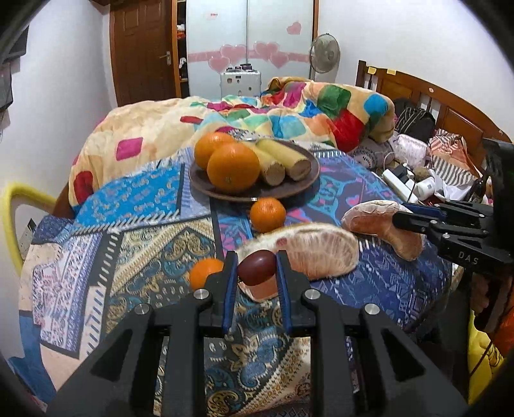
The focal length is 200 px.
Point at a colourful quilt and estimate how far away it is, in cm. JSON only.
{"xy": [129, 249], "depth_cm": 18.9}
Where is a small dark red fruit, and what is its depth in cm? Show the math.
Location: (257, 267)
Edge pixels: (250, 254), (266, 280)
Apparent size = sqrt((266 - 250)^2 + (280 - 254)^2) = 31 px
Real size: about 1.8 cm
Distance = focal length * real size / apparent size = 200 * 1.8 / 31 = 11.6 cm
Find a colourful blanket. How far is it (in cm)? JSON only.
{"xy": [345, 114], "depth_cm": 61.5}
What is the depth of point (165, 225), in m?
0.220
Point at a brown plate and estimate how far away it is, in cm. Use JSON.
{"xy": [293, 190], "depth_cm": 24.6}
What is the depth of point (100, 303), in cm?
13.2
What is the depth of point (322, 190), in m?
0.271
